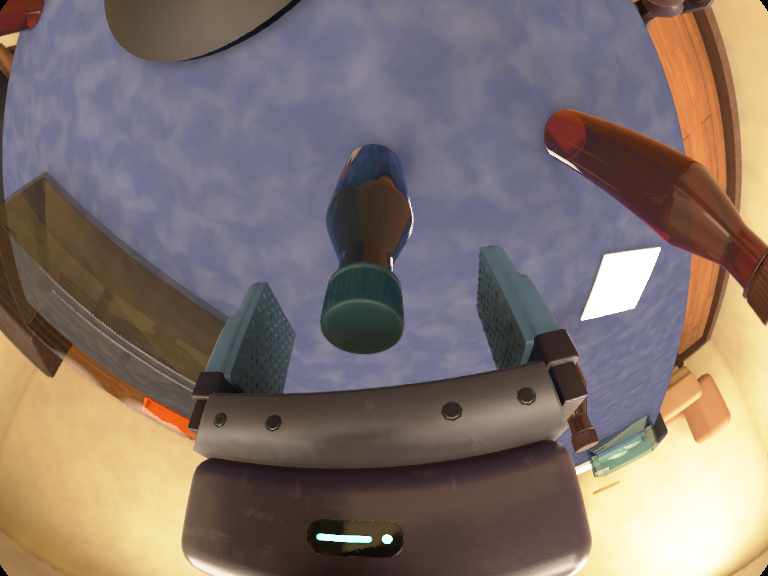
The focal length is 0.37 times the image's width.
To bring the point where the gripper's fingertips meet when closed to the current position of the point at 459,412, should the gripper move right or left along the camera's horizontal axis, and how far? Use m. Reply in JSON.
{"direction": "right", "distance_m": 0.020}

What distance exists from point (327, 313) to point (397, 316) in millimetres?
24

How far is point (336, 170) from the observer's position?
24.6cm

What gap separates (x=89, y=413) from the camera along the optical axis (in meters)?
2.198

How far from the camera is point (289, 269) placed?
0.320 m

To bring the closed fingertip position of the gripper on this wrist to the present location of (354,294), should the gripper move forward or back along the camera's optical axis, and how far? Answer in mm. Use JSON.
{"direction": "back", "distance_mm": 37}

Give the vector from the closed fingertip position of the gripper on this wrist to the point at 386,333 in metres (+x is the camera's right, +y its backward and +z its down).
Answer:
(0.004, 0.028, 0.013)

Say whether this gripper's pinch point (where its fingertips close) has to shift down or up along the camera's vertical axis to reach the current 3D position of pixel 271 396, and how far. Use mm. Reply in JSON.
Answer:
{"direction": "down", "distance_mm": 25}

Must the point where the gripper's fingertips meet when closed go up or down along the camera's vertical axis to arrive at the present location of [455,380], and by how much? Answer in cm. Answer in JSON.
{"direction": "down", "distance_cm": 1.8}

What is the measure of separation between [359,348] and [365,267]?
31 millimetres

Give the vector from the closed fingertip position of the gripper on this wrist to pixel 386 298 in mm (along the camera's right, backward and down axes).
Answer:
(4, 35, 0)

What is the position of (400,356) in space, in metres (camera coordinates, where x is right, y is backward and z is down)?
(0.025, -0.430, 0.105)

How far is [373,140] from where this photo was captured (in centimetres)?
22.8

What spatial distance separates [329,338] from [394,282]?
32 millimetres

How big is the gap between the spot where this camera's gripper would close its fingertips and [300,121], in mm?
184

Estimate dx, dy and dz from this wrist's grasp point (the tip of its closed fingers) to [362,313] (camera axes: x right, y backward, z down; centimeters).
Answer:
(-0.4, 3.5, 0.5)

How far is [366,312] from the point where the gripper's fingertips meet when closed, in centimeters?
3.6

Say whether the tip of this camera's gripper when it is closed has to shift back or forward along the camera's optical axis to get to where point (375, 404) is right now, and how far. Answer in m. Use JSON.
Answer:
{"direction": "back", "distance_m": 0.068}

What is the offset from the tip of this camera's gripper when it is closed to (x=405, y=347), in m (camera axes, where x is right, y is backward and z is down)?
(0.035, -0.284, 0.084)

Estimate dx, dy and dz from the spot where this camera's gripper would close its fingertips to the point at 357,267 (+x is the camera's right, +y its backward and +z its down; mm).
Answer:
(-7, 23, -11)
